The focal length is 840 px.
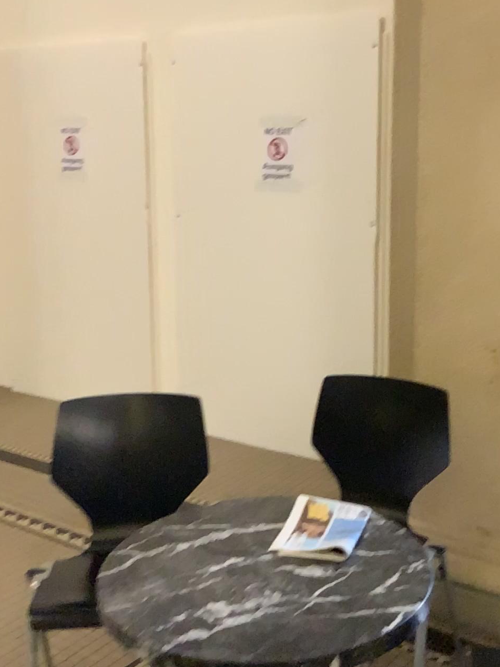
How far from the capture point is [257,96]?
4.02 metres

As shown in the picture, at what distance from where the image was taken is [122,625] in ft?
4.97

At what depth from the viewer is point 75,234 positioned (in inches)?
195

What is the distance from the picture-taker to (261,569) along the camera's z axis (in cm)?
166

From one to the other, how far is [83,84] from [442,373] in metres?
2.95

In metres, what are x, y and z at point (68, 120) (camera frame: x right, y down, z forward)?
(-1.04, -1.22, 4.83)

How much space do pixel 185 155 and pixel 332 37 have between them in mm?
1008

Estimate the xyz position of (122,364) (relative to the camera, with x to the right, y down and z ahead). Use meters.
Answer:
(-0.72, 0.18, 4.88)

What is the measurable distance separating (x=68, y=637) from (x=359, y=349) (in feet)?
6.10

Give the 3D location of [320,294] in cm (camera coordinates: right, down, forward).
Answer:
(33, -19, 400)

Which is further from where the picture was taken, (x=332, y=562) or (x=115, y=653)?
(x=115, y=653)

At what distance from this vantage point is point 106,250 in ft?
15.7

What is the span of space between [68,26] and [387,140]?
230 cm

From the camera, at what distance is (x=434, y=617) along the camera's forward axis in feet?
9.00

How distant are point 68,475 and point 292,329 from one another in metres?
1.88

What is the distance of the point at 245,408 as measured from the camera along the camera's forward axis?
4.39m

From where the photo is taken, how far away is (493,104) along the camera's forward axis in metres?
2.42

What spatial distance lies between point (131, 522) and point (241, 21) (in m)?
2.60

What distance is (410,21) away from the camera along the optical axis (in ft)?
8.23
